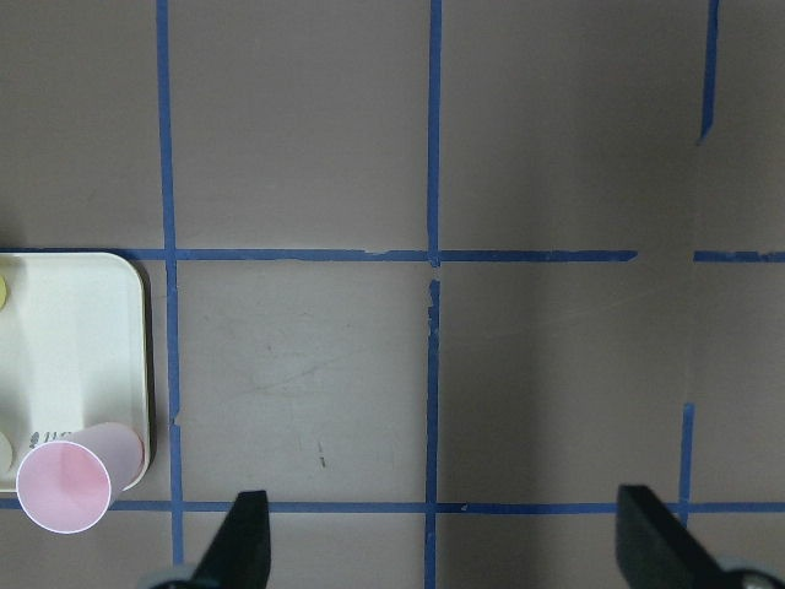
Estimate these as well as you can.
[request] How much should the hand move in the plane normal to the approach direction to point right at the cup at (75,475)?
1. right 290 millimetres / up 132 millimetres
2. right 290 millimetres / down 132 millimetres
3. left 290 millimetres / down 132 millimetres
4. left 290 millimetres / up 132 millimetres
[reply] 3
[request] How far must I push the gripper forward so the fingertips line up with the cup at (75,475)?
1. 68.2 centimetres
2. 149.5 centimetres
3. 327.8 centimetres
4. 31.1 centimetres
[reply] 4
